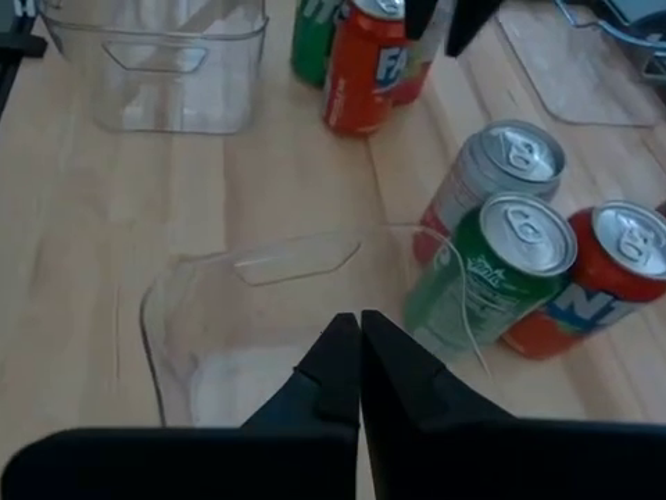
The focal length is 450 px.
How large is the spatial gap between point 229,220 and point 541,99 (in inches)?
15.49

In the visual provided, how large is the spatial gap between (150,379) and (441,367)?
0.259 m

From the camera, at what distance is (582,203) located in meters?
0.449

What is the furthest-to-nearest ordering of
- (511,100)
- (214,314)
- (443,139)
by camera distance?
(511,100)
(443,139)
(214,314)

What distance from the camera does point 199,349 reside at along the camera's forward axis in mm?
302

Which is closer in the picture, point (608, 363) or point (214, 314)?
point (214, 314)

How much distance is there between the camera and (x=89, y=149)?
37.7 cm

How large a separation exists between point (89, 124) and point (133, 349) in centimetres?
22.5

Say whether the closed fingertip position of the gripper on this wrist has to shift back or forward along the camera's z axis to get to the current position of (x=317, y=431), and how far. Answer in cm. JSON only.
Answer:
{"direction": "back", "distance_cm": 7.5}

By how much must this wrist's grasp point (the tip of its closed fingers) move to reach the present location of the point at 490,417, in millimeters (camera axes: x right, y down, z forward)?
(17, 3, -50)

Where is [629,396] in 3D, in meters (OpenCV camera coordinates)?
(0.218, 0.108, 0.344)

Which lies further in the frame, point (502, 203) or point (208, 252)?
point (208, 252)

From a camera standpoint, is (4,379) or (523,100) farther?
(523,100)

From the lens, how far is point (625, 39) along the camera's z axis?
0.603 m

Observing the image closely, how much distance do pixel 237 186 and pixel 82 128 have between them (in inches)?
6.04

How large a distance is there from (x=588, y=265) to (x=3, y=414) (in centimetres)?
35.4

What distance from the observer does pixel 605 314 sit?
0.899 feet

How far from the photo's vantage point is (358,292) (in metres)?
0.350

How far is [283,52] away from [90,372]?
38.5 cm

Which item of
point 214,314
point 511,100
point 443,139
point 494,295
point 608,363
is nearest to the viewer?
point 494,295

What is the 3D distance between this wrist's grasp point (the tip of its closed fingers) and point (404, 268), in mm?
265

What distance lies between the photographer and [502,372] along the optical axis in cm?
33.5

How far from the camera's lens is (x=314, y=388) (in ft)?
0.219

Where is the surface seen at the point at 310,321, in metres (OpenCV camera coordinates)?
(-0.017, 0.052, 0.328)

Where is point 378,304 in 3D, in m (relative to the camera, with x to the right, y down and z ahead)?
(0.034, 0.042, 0.347)

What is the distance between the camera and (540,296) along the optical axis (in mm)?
246

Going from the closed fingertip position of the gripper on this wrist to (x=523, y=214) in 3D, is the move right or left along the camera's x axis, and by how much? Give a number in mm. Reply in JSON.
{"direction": "right", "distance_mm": 101}
